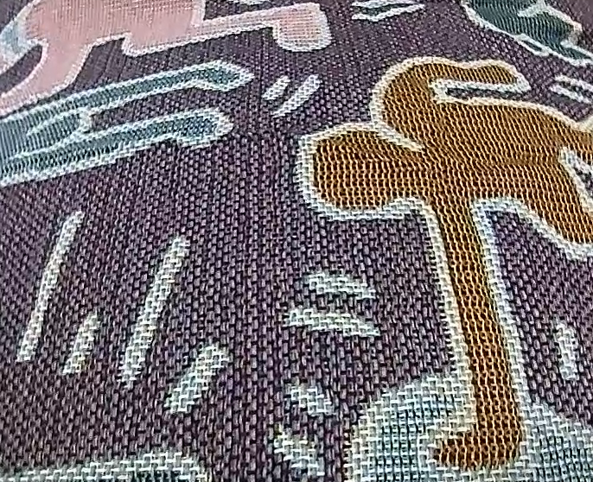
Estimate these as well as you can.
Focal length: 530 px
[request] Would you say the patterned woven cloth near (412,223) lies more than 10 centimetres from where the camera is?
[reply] Yes.
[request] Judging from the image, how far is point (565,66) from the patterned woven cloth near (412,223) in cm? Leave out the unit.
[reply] 15.5
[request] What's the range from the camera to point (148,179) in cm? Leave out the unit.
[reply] 19.8
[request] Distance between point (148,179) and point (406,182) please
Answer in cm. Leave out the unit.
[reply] 9.5
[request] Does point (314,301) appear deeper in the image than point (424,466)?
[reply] Yes.
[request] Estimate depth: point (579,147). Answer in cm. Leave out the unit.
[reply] 20.2
